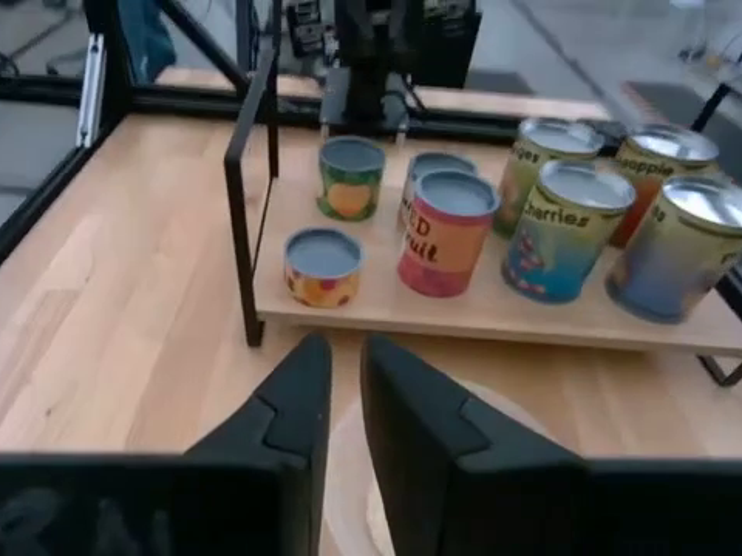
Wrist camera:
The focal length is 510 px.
Placing a thin print of this photo face down on a lightbox and looking down through the paper, which side would the shelf board at (501, 322) appear on: left or right? Answer: left
Which side should I shove the shelf board at (501, 322) from, right or left, so it slides out of the frame across the closer side edge? Answer: left
